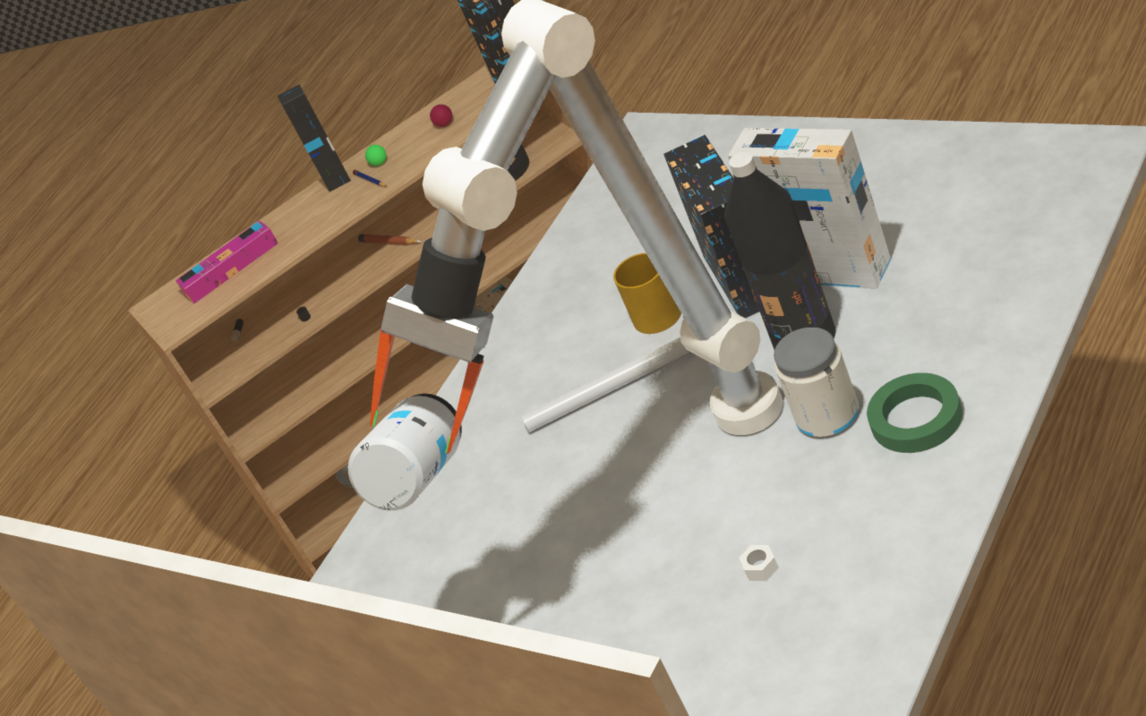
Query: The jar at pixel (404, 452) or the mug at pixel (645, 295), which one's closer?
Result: The jar.
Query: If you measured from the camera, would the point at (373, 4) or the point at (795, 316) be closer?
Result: The point at (795, 316).
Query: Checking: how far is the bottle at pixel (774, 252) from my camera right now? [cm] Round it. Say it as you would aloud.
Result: Two hundred thirty-three centimetres.
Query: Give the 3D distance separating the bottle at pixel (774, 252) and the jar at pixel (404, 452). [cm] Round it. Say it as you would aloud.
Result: Sixty centimetres.
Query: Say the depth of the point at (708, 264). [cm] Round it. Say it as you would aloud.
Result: Two hundred sixty-five centimetres.
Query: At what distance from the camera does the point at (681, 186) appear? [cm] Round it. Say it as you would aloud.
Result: Two hundred fifty-one centimetres.
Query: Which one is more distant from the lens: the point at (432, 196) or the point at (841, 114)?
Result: The point at (841, 114).
